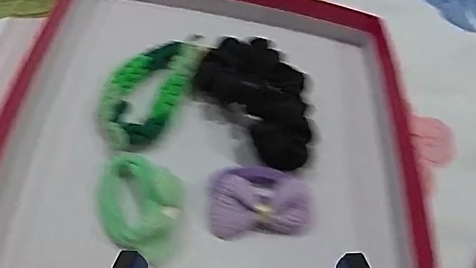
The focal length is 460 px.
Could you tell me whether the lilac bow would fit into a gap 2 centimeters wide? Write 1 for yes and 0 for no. 0
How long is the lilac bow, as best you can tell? 4.9 centimeters
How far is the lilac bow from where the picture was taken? 21.8 centimeters
